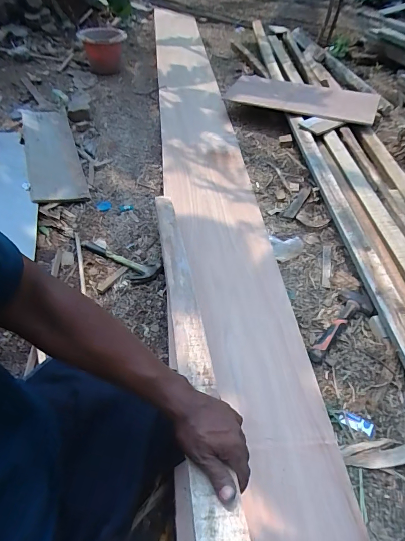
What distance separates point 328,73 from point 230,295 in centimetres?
179.4

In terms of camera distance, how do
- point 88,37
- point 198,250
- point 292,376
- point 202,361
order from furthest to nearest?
point 88,37 > point 198,250 > point 292,376 > point 202,361

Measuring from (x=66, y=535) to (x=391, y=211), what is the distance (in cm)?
118.7

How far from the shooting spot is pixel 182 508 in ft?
2.04

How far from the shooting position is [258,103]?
1773 millimetres

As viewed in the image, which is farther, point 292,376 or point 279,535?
point 292,376

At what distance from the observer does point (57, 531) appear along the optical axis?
15.95 inches

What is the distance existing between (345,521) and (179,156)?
1.35 m

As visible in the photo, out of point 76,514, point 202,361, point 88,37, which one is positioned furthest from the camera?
point 88,37

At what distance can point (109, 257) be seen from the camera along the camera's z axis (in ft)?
3.72

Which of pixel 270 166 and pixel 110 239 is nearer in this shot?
pixel 110 239

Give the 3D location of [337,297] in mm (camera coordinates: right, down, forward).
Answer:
(396, 80, 1043)

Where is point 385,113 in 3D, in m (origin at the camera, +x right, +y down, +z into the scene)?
(0.867, -0.744, 1.679)

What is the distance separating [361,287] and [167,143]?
1066 mm

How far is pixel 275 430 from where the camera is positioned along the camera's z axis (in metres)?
0.74

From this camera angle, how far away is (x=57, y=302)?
0.38m

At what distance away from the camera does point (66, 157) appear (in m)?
1.57

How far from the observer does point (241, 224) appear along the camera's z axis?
1.23 meters

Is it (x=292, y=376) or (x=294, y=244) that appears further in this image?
(x=294, y=244)

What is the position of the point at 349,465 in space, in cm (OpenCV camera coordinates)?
(29.9, 39.6, 72.1)

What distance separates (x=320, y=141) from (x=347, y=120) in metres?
0.16

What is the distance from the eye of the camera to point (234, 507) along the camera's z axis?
404mm

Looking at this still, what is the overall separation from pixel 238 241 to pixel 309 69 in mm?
1576
